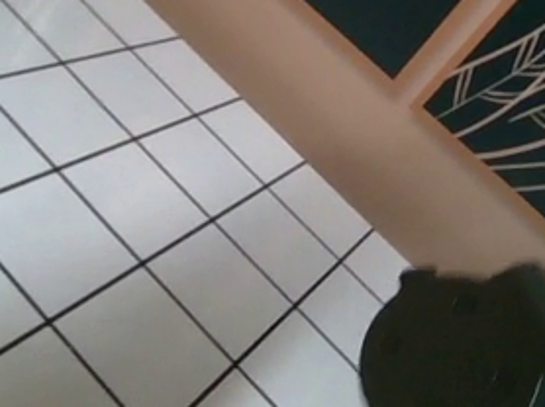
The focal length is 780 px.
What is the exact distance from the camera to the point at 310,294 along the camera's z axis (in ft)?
2.237

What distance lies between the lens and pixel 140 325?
547 mm

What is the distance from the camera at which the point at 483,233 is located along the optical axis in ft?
2.757

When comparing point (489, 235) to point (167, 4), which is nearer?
point (489, 235)

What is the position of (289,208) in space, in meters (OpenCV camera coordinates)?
(0.016, 0.003, 0.754)

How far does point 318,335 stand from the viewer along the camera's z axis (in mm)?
652

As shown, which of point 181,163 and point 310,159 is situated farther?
point 310,159

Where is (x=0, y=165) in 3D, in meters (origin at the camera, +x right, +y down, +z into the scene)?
(-0.199, -0.029, 0.570)

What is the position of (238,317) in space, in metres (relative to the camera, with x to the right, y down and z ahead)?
(-0.026, 0.086, 0.608)

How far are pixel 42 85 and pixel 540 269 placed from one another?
20.24 inches

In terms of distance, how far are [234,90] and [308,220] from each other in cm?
18.2

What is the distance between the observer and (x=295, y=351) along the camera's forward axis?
62.2cm

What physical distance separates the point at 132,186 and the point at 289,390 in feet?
0.664

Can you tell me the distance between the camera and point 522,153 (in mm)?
797

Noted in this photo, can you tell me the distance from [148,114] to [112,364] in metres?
0.281

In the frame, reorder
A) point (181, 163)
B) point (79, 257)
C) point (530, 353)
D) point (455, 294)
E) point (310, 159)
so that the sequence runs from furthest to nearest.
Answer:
point (310, 159), point (181, 163), point (79, 257), point (455, 294), point (530, 353)

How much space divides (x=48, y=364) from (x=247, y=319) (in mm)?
177

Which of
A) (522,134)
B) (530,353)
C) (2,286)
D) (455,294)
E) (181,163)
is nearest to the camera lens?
(530,353)

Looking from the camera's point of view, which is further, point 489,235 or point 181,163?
point 489,235

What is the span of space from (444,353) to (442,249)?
0.634 metres

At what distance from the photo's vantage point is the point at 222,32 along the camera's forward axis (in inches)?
35.40

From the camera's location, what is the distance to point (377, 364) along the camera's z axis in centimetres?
25.5

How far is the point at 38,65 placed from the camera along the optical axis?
0.673 meters
